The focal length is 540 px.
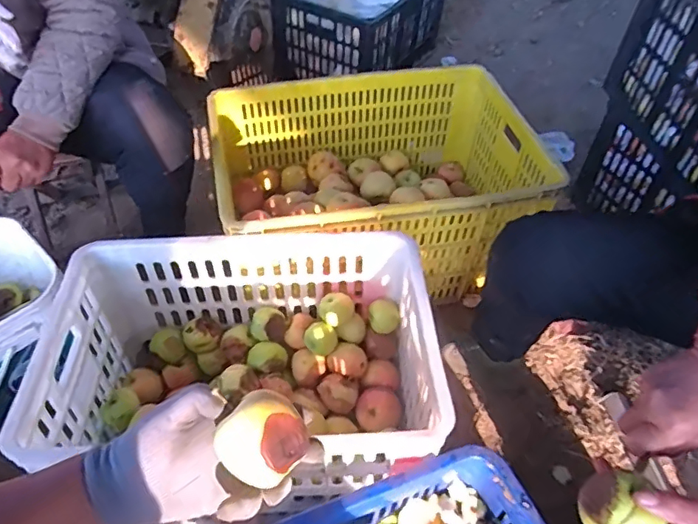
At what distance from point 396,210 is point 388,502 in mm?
449

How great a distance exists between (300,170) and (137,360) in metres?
0.54

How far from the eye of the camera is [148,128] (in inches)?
32.48

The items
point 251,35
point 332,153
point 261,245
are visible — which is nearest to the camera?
point 261,245

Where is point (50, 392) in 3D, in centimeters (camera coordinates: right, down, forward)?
(-39.9, 17.4, 72.8)

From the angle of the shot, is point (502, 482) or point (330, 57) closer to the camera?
point (502, 482)

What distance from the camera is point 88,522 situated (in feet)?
1.30

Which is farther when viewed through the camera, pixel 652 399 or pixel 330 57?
pixel 330 57

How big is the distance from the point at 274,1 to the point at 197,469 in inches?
57.86

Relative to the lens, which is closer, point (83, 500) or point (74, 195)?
point (83, 500)

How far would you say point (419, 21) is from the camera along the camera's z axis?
1648mm

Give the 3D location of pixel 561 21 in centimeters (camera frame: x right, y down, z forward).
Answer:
(82.2, -93.1, 210.0)

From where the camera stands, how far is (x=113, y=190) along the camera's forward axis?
1398 millimetres

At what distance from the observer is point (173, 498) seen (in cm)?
41.3

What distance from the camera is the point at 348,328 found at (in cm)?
95.3

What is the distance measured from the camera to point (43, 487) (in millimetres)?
395

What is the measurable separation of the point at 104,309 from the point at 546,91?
1501mm

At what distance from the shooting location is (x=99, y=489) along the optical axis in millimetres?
402

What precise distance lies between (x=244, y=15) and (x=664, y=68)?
1032 mm

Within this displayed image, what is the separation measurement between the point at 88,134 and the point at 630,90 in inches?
40.54

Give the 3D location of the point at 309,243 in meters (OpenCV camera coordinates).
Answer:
(-0.065, -0.031, 0.893)

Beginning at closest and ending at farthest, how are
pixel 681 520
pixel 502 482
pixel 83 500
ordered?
pixel 83 500, pixel 681 520, pixel 502 482

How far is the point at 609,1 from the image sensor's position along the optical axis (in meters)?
2.20
